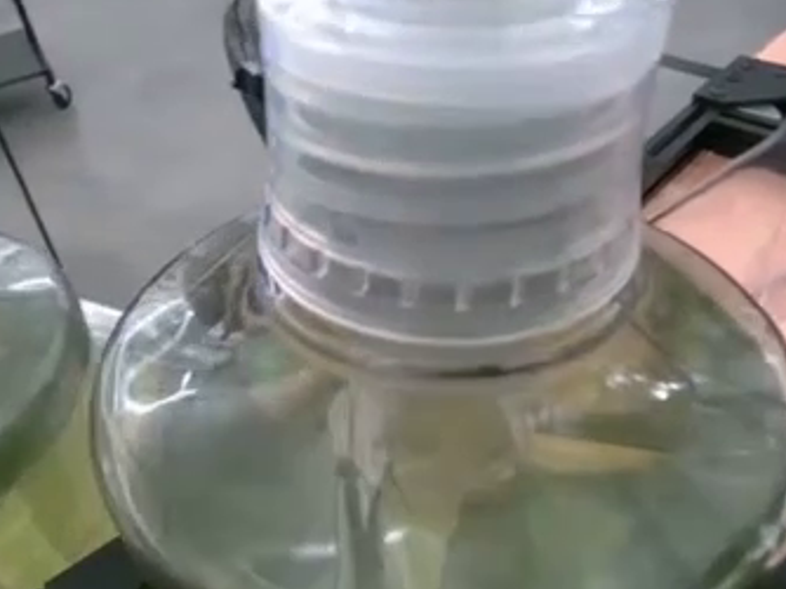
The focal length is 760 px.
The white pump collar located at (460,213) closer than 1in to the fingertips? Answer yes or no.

No.

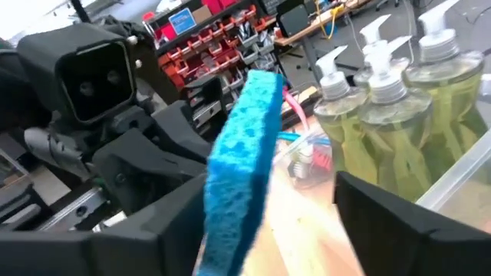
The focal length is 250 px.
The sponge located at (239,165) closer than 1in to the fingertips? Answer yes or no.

No.

